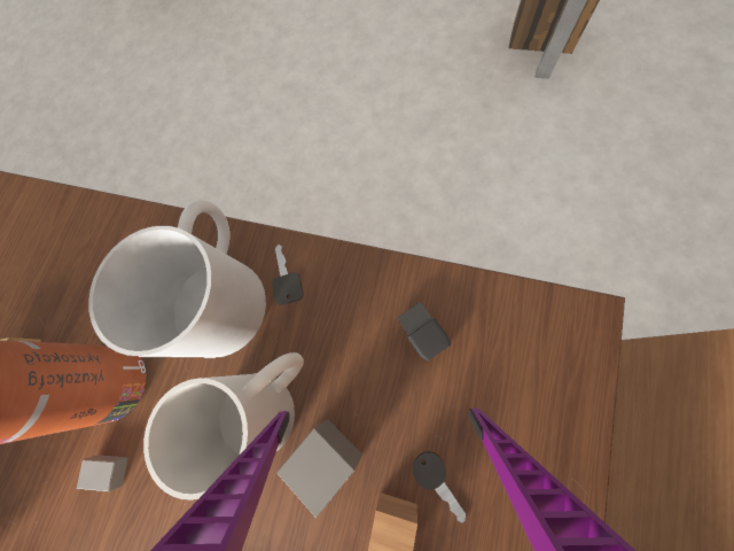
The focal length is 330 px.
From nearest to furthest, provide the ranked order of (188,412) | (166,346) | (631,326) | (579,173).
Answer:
(166,346), (188,412), (631,326), (579,173)

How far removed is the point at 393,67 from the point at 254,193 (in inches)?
33.07

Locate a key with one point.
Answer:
(436, 479)

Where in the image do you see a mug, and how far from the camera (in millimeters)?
[212, 425], 271 millimeters

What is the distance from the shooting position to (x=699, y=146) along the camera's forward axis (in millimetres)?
1209

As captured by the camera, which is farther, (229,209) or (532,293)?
(229,209)

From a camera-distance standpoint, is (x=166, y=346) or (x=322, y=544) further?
(x=322, y=544)

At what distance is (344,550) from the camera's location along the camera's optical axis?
24.9 cm

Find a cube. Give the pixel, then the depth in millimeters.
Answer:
(320,466), 229 millimeters

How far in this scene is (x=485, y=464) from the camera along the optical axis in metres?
0.251

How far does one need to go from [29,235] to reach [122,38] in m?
2.072

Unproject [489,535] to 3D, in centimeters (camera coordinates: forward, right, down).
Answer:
(23.9, 8.9, 18.8)

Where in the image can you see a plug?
(424, 332)

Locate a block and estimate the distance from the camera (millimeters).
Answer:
(393, 525), 221 millimeters

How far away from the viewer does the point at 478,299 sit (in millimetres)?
282

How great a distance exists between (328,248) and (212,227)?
0.124 metres

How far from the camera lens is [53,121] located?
5.485 feet

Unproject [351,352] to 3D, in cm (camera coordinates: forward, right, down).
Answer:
(28.5, -1.3, 6.7)

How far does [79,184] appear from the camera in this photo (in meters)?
1.547

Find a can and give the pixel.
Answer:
(64,387)

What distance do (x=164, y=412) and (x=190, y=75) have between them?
6.295 ft

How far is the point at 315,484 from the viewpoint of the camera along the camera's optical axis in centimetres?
22.7

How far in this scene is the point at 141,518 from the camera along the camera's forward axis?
27.4cm
